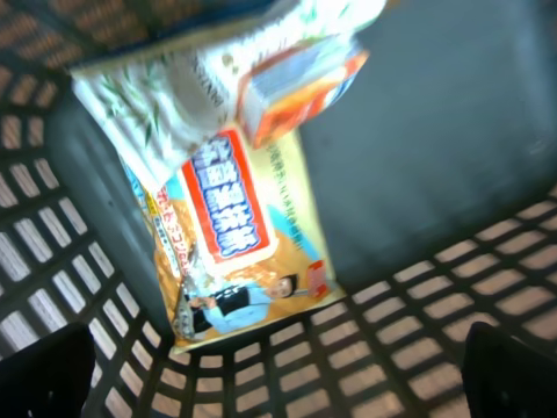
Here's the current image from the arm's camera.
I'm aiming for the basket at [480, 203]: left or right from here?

right

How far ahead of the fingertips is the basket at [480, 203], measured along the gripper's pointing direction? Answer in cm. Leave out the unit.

21

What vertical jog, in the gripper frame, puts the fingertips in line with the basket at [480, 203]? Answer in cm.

6 down

